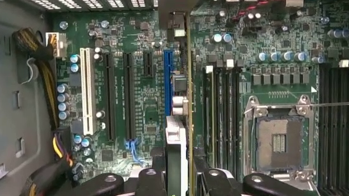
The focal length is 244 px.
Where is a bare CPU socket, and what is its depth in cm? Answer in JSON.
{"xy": [279, 141], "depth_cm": 25.8}
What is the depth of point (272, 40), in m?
0.253
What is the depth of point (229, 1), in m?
0.234
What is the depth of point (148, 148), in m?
0.255
